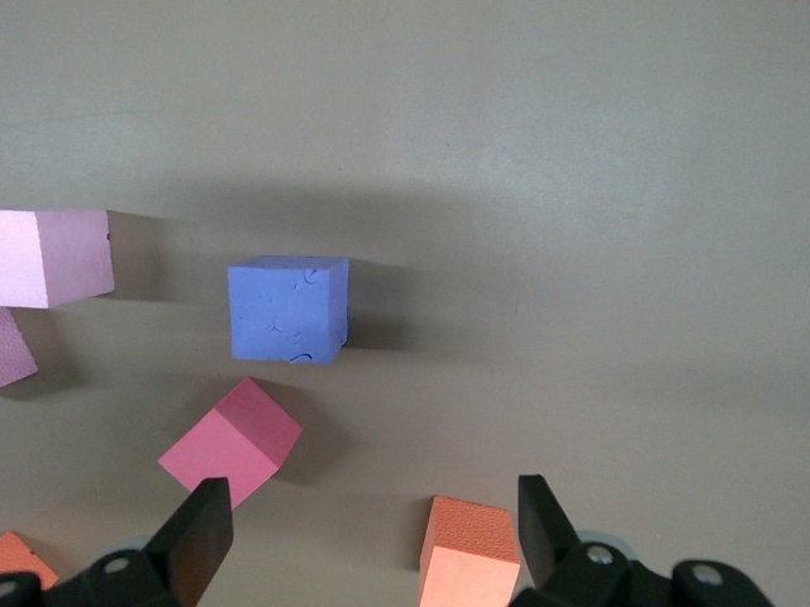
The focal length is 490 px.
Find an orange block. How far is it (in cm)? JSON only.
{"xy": [471, 562], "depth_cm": 32.7}
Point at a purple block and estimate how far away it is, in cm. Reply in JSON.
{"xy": [18, 366], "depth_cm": 36.5}
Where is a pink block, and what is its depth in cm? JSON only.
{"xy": [246, 436], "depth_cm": 31.9}
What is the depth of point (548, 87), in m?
0.314
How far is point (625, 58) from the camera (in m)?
0.308
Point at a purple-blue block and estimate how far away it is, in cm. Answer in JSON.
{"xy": [287, 300], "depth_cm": 29.5}
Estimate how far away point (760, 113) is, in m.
0.310
